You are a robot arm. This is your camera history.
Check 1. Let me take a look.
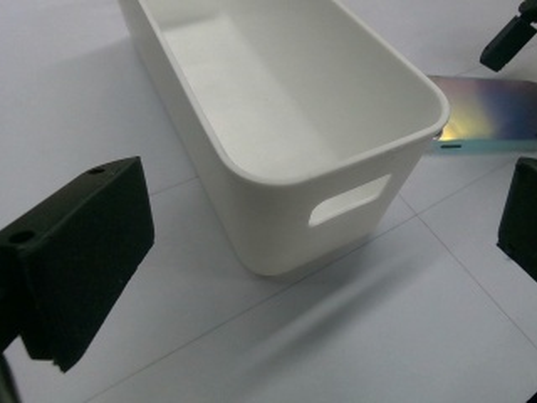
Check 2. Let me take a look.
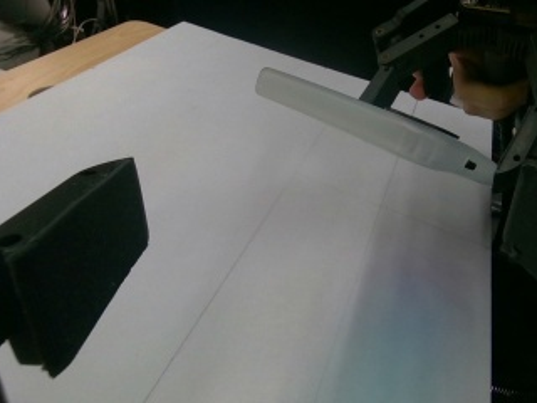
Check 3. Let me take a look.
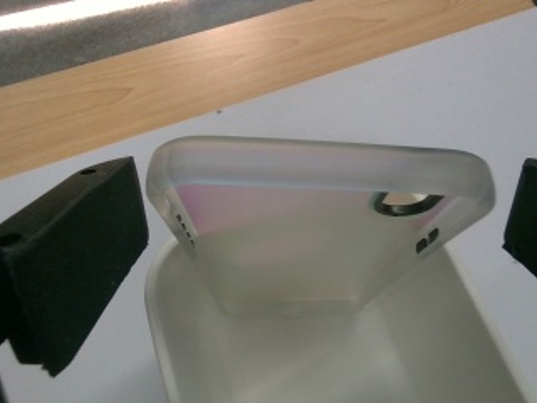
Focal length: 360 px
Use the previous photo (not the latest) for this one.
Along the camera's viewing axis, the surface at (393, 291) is 28.1 centimetres out.
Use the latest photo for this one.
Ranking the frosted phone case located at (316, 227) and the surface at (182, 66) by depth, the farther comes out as the surface at (182, 66).
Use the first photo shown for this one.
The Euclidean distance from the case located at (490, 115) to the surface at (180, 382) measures 27.7 centimetres.
